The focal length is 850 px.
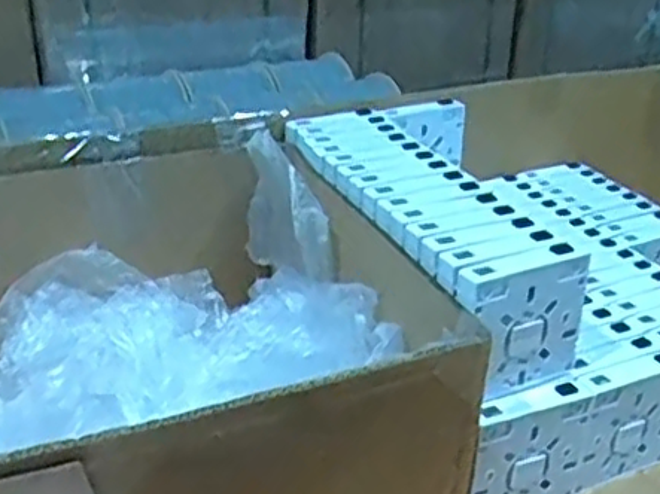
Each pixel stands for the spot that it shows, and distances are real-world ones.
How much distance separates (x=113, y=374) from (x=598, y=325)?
34.3cm

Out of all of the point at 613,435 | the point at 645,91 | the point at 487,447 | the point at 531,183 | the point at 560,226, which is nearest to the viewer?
the point at 487,447

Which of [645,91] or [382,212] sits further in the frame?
[645,91]

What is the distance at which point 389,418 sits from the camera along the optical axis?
1.499 feet

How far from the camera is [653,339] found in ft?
1.957

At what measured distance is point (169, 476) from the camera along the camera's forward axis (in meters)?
0.405

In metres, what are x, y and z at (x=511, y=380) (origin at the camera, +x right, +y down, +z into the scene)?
(0.114, 0.084, 0.526)

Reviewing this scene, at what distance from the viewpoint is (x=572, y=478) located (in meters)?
0.564

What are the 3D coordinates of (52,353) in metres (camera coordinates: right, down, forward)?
(-0.208, 0.080, 0.637)

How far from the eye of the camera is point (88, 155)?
65.0 centimetres

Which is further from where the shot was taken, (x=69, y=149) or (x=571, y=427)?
(x=69, y=149)

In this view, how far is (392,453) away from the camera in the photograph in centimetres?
47.2

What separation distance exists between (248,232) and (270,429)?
1.056 feet

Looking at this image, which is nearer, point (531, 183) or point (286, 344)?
point (286, 344)

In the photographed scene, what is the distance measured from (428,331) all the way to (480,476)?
139mm

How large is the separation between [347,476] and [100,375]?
0.190m

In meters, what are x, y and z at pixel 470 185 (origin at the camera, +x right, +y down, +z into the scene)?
(0.100, -0.044, 0.603)

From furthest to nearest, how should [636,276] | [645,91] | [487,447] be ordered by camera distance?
[645,91] → [636,276] → [487,447]

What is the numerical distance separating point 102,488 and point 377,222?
27.1cm

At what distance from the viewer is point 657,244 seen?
29.62 inches

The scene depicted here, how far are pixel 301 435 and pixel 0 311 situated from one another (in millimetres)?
322

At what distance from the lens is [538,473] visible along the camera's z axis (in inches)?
21.48

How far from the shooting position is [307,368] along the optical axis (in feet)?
1.876
